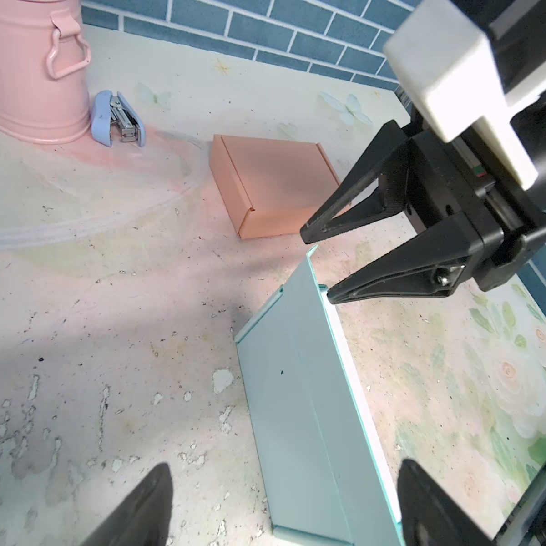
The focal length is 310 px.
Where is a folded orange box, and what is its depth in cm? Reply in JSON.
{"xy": [273, 189], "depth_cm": 34.6}
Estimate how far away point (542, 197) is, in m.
0.16
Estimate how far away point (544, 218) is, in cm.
14.1
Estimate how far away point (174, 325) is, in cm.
27.9
